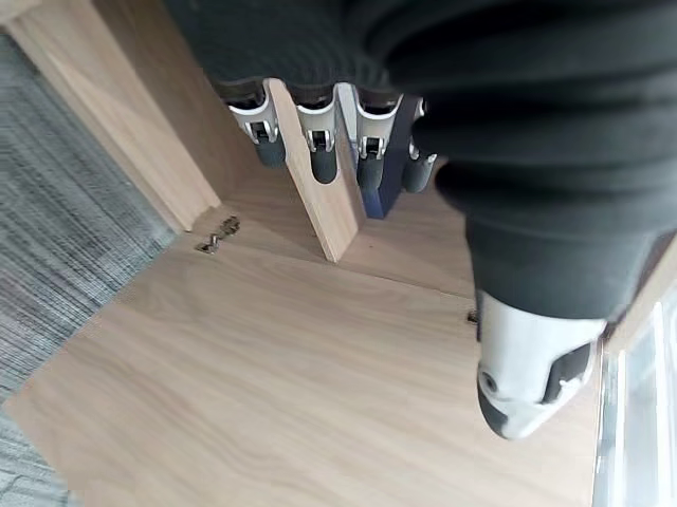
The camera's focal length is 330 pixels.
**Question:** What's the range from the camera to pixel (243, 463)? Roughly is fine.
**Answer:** Approximately 435 mm.

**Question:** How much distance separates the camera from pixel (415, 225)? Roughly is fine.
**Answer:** Approximately 575 mm.

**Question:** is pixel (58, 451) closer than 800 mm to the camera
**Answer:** Yes.

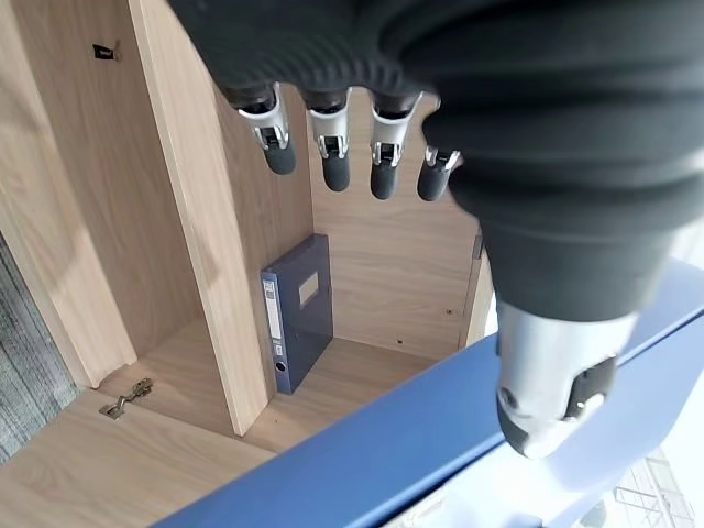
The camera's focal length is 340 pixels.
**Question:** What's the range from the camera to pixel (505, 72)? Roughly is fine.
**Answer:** Approximately 50 mm.

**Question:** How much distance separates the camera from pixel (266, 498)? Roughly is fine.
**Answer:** Approximately 139 mm.

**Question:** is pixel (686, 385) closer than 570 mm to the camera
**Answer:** Yes.

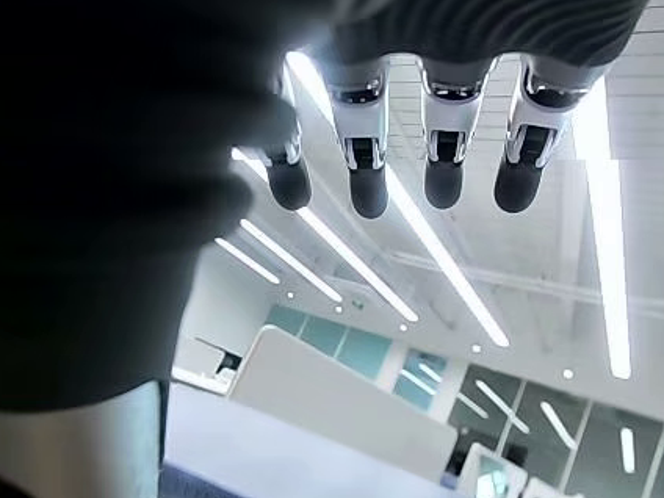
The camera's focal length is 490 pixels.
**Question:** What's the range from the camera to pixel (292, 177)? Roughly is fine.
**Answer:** Approximately 187 mm.

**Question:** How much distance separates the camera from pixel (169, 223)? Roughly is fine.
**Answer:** Approximately 53 mm.

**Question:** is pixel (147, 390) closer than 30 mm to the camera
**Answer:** No.

